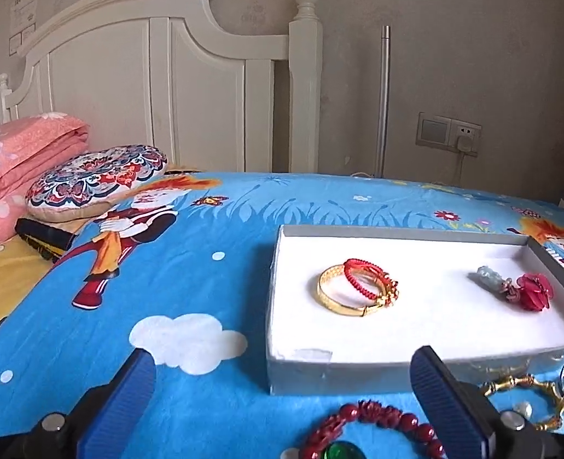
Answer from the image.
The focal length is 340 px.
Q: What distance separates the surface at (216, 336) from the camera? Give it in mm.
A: Depth: 233 mm.
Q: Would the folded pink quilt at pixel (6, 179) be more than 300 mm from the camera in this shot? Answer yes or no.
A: Yes
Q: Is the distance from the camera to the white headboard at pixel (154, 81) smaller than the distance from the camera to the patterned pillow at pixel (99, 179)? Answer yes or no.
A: No
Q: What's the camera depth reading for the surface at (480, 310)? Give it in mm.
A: Depth: 252 mm.
